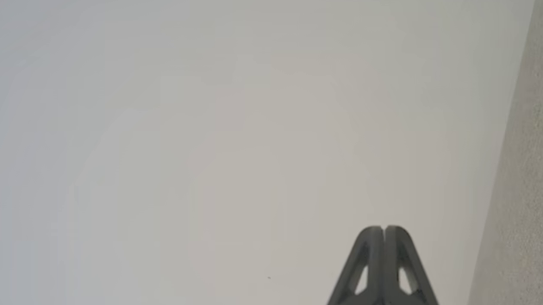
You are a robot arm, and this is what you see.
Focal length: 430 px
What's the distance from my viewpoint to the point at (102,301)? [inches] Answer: 30.7 in
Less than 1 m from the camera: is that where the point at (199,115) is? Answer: yes
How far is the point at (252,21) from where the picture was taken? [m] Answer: 0.578 m
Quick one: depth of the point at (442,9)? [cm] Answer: 51.9 cm
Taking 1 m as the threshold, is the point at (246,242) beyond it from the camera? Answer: no
